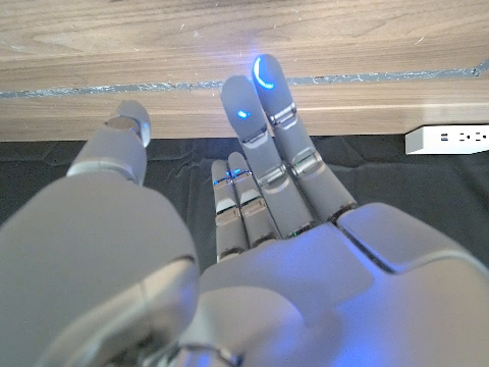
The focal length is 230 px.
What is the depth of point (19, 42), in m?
0.221
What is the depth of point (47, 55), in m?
0.240
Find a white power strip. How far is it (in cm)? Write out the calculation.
Pixel: (446, 139)
Edges: (450, 125), (451, 153)
Span in pixels = sqrt((451 - 450)^2 + (153 - 125)^2) = 28 px
True span ≈ 5.5 cm
Depth = focal length * true span / span in pixels = 230 * 5.5 / 28 = 45.2 cm
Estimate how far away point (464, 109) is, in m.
0.379
